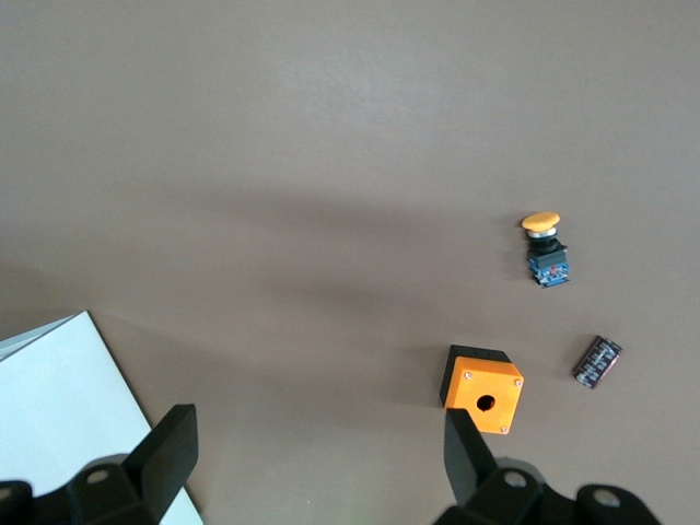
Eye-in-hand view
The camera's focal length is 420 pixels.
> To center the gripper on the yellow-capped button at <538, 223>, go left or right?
For the yellow-capped button at <538, 223>, it's right.
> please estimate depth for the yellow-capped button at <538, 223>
46.7 centimeters, roughly.
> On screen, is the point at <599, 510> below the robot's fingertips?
Yes.
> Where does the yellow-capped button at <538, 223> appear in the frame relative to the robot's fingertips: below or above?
The yellow-capped button at <538, 223> appears above the robot's fingertips in the frame.
